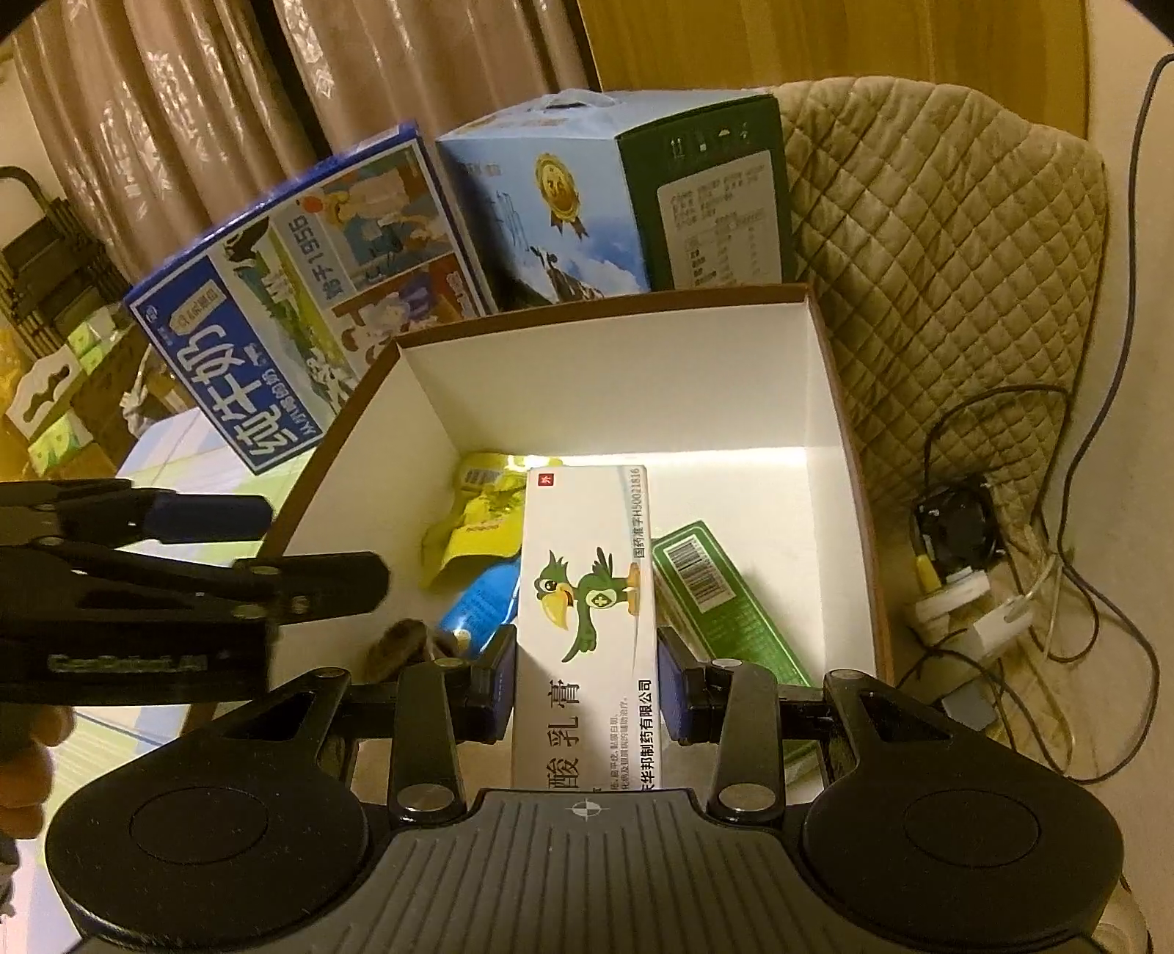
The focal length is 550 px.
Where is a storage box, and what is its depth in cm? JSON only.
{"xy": [279, 310], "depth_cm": 37.5}
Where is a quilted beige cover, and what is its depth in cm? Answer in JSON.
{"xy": [947, 220], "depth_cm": 35.8}
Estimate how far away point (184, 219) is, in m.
1.18
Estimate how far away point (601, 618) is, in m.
0.13
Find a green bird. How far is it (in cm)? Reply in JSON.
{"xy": [601, 591], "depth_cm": 13.8}
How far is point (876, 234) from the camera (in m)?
0.38
